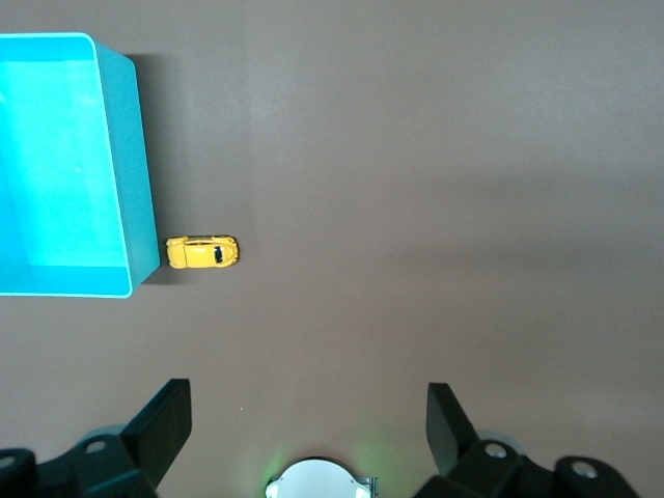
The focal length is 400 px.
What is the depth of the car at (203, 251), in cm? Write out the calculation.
Actual size ~ 10.7 cm
Edge pixels: (167, 253), (239, 251)
Size in the image = sqrt((239 - 167)**2 + (253 - 251)**2) = 72 px
Depth = focal length * actual size / size in the image = 400 * 10.7 / 72 = 59.4 cm
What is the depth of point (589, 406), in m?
0.66
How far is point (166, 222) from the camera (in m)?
0.61
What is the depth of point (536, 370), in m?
0.64
